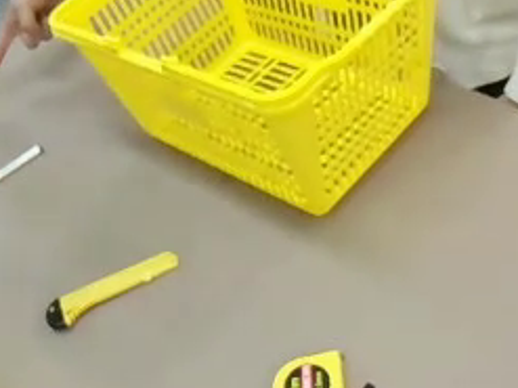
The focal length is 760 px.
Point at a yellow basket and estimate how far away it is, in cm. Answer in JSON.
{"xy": [263, 38], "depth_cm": 91.0}
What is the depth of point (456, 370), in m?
0.600
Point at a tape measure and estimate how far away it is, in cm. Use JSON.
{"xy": [309, 382], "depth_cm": 61.4}
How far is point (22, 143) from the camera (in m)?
0.967
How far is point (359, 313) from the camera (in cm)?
66.1
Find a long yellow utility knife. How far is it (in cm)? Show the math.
Location: (68, 309)
Edges: (49, 320), (177, 256)
Size in pixels = √((177 − 49)² + (320 − 256)²) = 143 px
Actual size ≈ 14.3 cm
Distance from the camera = focal length × actual size / size in pixels = 760 × 14.3 / 143 = 76.0 cm
